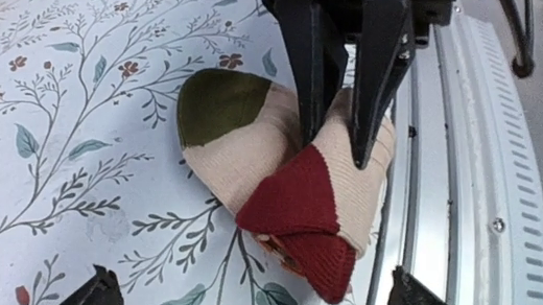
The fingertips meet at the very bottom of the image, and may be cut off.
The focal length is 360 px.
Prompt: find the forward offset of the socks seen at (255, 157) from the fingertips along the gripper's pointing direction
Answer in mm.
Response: Approximately 87 mm.

